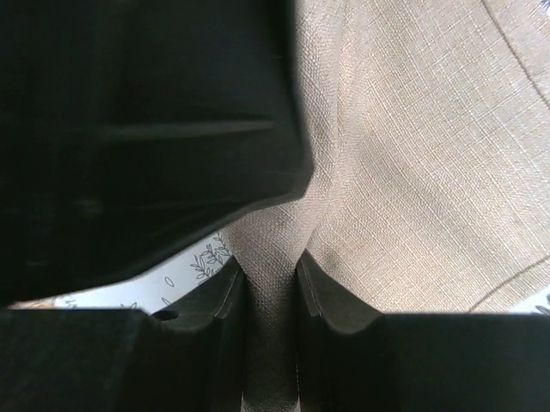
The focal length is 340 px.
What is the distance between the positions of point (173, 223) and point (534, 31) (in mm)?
147

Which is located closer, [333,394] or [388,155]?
[333,394]

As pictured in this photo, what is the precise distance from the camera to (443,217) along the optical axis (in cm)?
13.6

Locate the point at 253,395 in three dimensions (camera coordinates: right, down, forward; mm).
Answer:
(-8, 66, 120)

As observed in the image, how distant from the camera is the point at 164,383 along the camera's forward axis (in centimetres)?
4.4

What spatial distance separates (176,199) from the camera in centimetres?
6.5

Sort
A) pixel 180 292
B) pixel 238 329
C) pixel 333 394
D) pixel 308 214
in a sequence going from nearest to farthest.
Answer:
pixel 333 394
pixel 238 329
pixel 308 214
pixel 180 292

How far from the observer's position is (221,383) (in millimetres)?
66

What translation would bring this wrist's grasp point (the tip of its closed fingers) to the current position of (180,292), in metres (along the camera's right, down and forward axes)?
(-0.046, 0.022, 0.017)

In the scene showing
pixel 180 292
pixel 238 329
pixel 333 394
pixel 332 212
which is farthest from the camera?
pixel 180 292

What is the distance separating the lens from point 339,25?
0.396ft

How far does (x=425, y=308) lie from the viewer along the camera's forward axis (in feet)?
0.471

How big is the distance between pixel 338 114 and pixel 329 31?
0.033m

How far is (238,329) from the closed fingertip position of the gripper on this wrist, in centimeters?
6.1

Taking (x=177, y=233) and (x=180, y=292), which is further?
(x=180, y=292)

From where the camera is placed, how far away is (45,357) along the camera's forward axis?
3.1 cm

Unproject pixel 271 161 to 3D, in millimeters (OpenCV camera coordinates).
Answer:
(-1, -12, 82)

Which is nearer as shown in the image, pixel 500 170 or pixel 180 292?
pixel 500 170

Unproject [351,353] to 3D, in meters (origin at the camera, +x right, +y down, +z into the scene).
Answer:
(0.011, 0.020, 0.047)

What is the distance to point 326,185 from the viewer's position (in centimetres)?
13.2

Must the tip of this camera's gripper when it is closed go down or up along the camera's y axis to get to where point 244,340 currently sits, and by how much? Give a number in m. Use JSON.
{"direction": "down", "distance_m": 0.022}

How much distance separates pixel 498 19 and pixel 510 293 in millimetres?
108

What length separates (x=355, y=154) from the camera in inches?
5.48

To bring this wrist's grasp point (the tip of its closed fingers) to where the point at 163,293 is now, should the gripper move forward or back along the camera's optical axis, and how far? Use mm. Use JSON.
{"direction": "forward", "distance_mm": 19}

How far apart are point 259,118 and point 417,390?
0.193ft

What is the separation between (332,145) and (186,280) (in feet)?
0.312

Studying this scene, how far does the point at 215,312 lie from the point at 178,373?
27 mm
